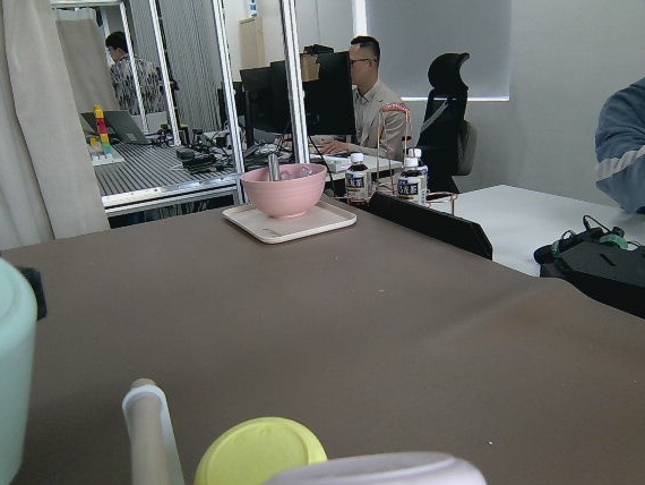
- Tell me by how much the spot at pixel (36, 76) is farther from the camera than the spot at pixel (581, 340).
(a) 531 mm
(b) 995 mm
- (b) 995 mm
- distance from camera to the spot at pixel (275, 161)?
(a) 2522 mm
(b) 5084 mm
(c) 1251 mm
(d) 10250 mm
- (c) 1251 mm
- Can you tell me whether the spot at pixel (415, 342) or the spot at pixel (18, 75) is closer to the camera?
(a) the spot at pixel (18, 75)
(b) the spot at pixel (415, 342)
- (b) the spot at pixel (415, 342)
- Give me the direct distance from the spot at pixel (581, 340) to the spot at pixel (18, 75).
(a) 3566 mm
(b) 1648 mm
(c) 7718 mm
(d) 761 mm
- (b) 1648 mm
- Distance from camera to the spot at pixel (149, 470): does it exceed 80 mm?
(a) No
(b) Yes
- (b) Yes
